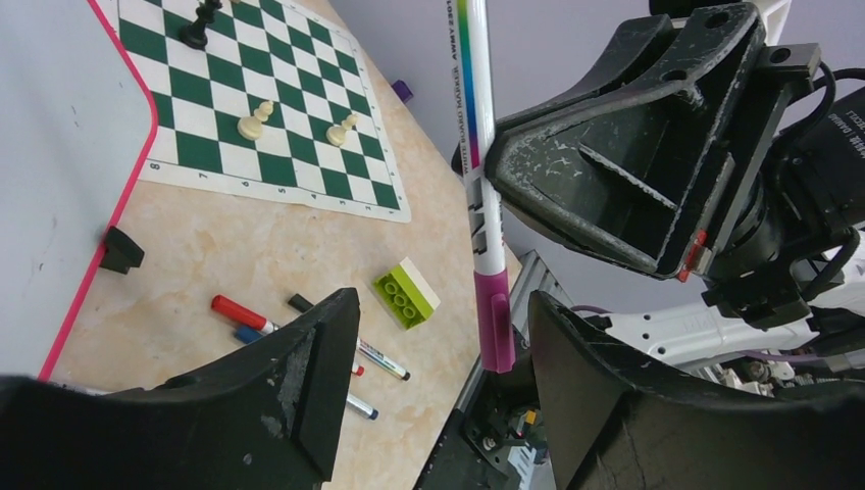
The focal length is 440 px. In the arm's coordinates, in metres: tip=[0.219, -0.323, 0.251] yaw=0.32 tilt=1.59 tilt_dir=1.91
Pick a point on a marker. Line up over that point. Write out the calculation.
Marker: pixel (494, 298)
Spot straight below the gripper: (439, 302)
Offset right in the picture: about 0.007 m
Offset up in the picture: about -0.005 m
Picture right, in the arm's axes = (cos(yaw), sin(yaw)) = (cos(0.32), sin(0.32)) = (0.949, 0.315)
Picture up, in the arm's axes = (-sin(yaw), cos(yaw)) = (-0.315, 0.949)
Move = offset right * picture right + offset up * picture up = 0.007 * (0.949, 0.315) + (-0.005) * (-0.315, 0.949) = (0.008, -0.003) m
Target = tip + move = (0.219, -0.323) + (0.008, -0.003) = (0.227, -0.326) m
Length of the move = sqrt(0.008^2 + (-0.003)^2) = 0.009 m
Lined up already (within 0.02 m)? 0.009 < 0.02, so yes
